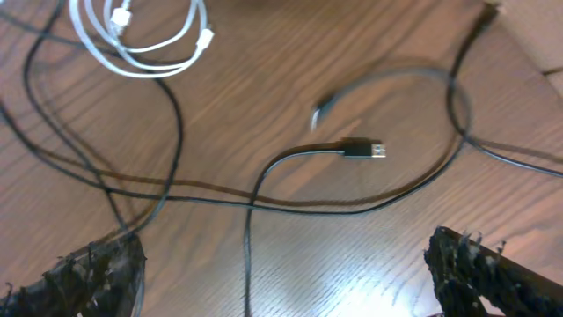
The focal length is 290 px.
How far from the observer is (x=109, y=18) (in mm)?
298

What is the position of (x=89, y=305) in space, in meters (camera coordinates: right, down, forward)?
(-0.047, 0.036, 0.070)

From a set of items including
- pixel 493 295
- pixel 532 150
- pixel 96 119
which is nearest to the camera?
pixel 493 295

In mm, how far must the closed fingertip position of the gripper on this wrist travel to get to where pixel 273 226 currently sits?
205

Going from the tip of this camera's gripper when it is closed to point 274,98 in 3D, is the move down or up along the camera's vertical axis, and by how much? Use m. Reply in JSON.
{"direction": "up", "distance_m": 0.094}

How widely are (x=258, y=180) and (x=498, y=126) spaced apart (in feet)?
0.787

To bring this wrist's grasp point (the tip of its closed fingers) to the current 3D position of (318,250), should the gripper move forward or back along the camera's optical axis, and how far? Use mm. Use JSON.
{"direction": "forward", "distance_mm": 199}

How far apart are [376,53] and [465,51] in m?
0.084

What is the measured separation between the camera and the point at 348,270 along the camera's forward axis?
0.292 m

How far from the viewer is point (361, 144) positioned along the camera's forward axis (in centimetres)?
28.3

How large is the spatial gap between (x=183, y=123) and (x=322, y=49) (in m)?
0.160

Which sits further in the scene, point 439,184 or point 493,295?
point 439,184

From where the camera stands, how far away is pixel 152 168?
0.994 ft

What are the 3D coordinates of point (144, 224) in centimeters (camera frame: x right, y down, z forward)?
(-14.5, 7.3, 30.7)

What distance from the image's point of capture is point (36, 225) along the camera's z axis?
1.042 feet

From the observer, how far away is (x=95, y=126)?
1.002 ft

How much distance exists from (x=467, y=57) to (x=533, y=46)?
0.059 metres

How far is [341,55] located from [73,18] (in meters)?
0.285

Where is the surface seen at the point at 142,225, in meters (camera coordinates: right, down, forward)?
(-0.147, 0.074, 0.307)

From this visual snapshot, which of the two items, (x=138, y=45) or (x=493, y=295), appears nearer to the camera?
(x=493, y=295)

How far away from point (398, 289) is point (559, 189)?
18.1cm

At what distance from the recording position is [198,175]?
29.9 cm

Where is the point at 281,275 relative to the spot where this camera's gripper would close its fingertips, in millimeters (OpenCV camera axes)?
(3, 88, 203)

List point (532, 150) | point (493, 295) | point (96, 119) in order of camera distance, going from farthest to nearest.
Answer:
point (96, 119) > point (532, 150) > point (493, 295)

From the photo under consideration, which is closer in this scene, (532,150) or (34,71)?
(532,150)

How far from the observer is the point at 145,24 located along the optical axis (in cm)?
29.5

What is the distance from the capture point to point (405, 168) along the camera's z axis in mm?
282
